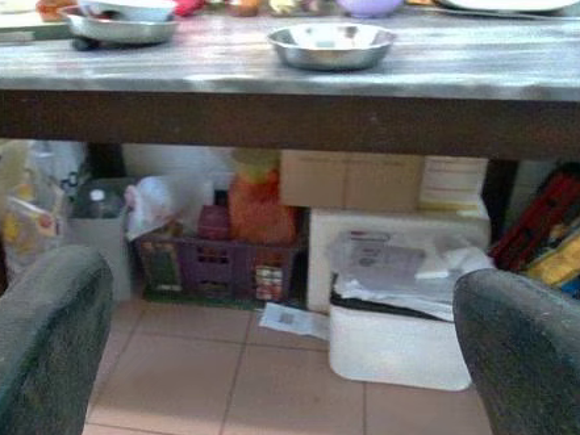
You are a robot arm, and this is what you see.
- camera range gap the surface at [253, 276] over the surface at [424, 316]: 31.0 centimetres
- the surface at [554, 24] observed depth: 88.6 centimetres
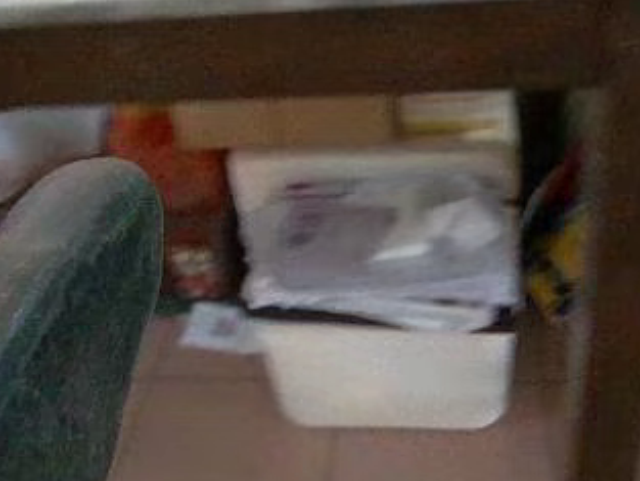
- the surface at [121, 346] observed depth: 9.1 centimetres
